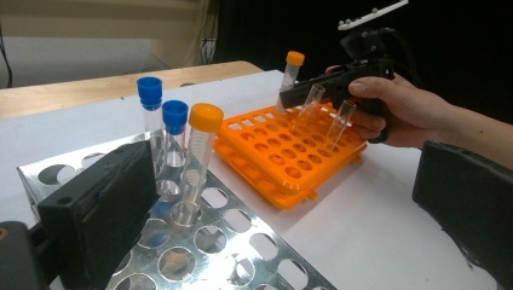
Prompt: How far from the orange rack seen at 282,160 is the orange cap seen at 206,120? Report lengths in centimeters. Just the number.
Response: 14.2

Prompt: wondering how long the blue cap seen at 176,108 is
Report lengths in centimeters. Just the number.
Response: 2.2

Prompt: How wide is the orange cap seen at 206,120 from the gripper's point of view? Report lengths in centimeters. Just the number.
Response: 2.0

